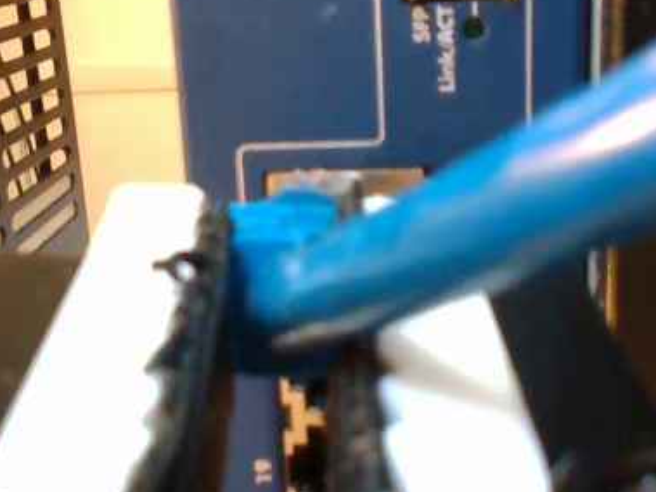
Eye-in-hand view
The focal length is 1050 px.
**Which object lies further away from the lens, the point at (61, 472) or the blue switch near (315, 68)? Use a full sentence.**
From the camera's viewpoint, the farther of the point at (61, 472) and the blue switch near (315, 68) is the blue switch near (315, 68).

